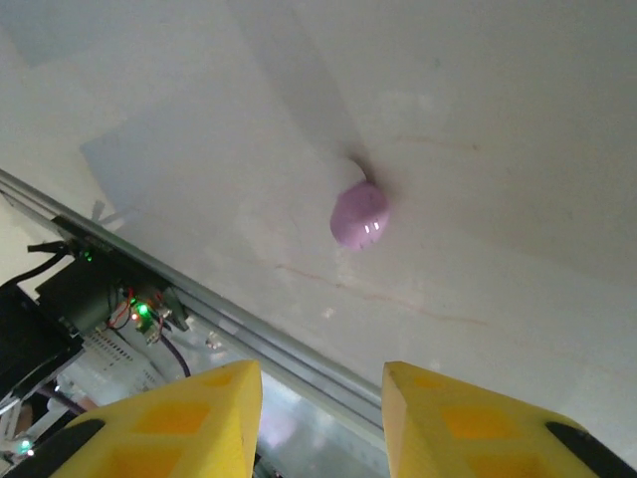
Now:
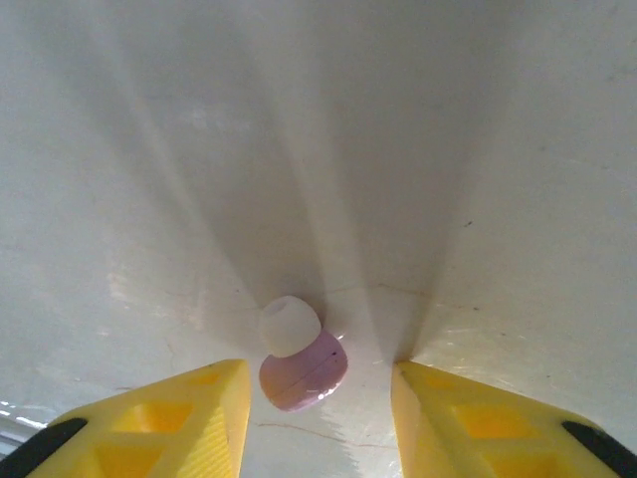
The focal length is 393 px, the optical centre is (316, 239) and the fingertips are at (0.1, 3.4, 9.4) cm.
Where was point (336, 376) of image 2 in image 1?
[376, 212]
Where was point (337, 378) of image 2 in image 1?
[377, 214]
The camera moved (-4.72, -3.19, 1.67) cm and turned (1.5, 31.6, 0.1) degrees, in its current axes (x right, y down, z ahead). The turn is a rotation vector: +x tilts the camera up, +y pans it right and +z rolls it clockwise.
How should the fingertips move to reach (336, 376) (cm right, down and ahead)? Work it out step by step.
In image 1: (376, 212)
Lens distortion: small
Corrected for the turn = (376, 212) rotated by (-1.5, -31.6, -0.1) degrees = (150, 221)
Parallax in x = 150 - 336 = -186 px
Pixels from centre = 150 - 316 = -166 px
Depth = (focal length * move right - pixels from centre * move ahead) / parallax = (393 * (-4.72) - (-166) * 1.67) / (-186) = (-1854.96 - (-277.22)) / (-186) = -1577.74 / (-186) = 8.5 cm
Right of the camera = (x - centre x) * depth / focal length = (336 - 316) * 8.5 / 393 = 0.4 cm
Down from the camera = (y - centre y) * depth / focal length = (376 - 239) * 8.5 / 393 = 3.0 cm
From the fingertips = (right, down, depth) - fingertips = (0.4, 3.0, 8.5) - (0.1, 3.4, 9.4) = (0.3, -0.4, -0.9) cm
Between the fingers? yes
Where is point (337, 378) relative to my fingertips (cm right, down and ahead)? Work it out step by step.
In image 1: (377, 214)
Lens distortion: small
Corrected for the turn = (377, 214) rotated by (-1.5, -31.6, -0.1) degrees = (151, 223)
Parallax in x = 151 - 337 = -186 px
Pixels from centre = 151 - 316 = -165 px
Depth = (focal length * move right - pixels from centre * move ahead) / parallax = (393 * (-4.72) - (-165) * 1.67) / (-186) = (-1854.96 - (-275.55)) / (-186) = -1579.41 / (-186) = 8.5 cm
Right of the camera = (x - centre x) * depth / focal length = (337 - 316) * 8.5 / 393 = 0.5 cm
Down from the camera = (y - centre y) * depth / focal length = (378 - 239) * 8.5 / 393 = 3.0 cm
From the fingertips = (right, down, depth) - fingertips = (0.5, 3.0, 8.5) - (0.1, 3.4, 9.4) = (0.4, -0.4, -0.9) cm
Between the fingers? yes
